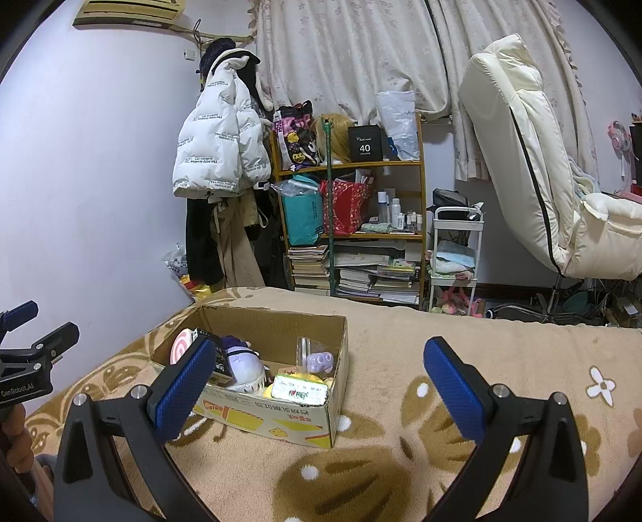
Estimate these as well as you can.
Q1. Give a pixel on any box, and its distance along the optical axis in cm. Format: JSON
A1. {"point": [281, 422], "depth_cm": 22.9}

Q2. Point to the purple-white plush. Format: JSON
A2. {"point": [245, 368]}

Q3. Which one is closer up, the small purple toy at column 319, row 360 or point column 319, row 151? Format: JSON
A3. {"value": "small purple toy at column 319, row 360"}

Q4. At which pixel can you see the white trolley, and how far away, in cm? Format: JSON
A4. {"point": [456, 257], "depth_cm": 90.0}

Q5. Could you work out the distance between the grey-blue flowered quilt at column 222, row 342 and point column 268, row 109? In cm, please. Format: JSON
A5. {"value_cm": null}

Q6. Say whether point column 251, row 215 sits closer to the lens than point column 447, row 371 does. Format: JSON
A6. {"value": false}

